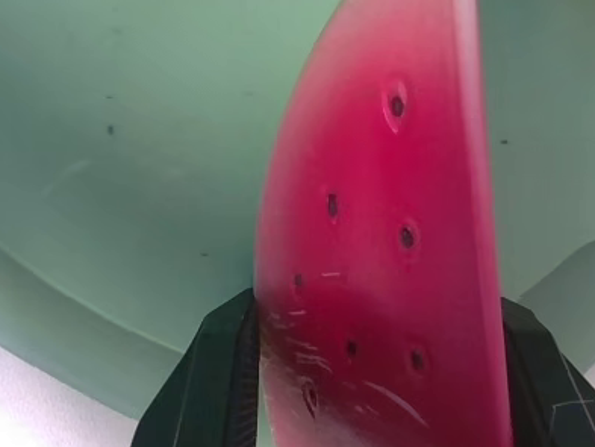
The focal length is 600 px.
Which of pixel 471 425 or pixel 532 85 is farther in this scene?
pixel 532 85

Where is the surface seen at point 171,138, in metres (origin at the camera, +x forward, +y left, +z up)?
(0.123, 0.025, 0.017)

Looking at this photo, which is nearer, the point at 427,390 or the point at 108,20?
the point at 427,390

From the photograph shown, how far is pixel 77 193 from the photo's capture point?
0.122 metres

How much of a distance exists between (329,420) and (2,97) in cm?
8.6

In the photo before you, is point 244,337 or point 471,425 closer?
point 471,425

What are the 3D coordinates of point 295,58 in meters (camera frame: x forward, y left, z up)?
(0.123, 0.000, 0.033)

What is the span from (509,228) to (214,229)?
0.213 ft

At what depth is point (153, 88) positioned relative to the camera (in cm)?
12.0

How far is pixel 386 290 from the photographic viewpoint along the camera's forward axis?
82 mm

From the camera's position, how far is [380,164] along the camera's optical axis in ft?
0.259

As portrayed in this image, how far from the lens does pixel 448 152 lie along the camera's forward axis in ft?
0.227

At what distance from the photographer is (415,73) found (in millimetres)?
73

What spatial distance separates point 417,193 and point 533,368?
1.37 inches

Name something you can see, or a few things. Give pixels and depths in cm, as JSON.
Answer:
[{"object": "watermelon wedge", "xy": [386, 258], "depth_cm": 8.1}]

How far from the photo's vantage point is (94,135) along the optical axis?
0.120 m

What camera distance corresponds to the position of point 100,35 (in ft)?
0.383
